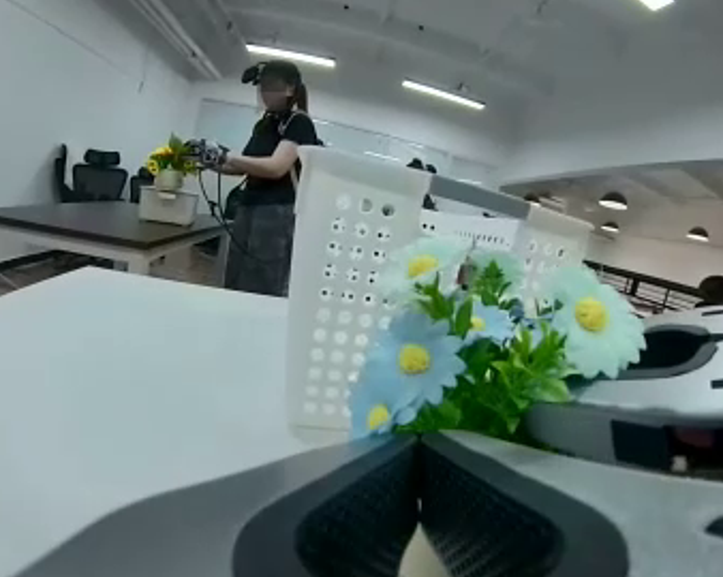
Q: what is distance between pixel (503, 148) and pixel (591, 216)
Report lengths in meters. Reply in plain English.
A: Roughly 2.35 m.
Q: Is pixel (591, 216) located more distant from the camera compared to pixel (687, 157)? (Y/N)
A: Y
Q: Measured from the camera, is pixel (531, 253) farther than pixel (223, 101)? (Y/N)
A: N
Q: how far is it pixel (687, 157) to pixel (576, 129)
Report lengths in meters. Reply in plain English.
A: Roughly 1.85 m.
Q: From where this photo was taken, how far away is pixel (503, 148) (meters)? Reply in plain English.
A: 5.32 m or so.
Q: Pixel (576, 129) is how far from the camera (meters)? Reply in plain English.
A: 3.52 m.
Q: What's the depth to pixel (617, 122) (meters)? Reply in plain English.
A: The camera is 2.81 m from pixel (617, 122).
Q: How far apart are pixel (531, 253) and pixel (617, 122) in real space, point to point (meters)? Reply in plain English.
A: The distance is about 4.32 m.
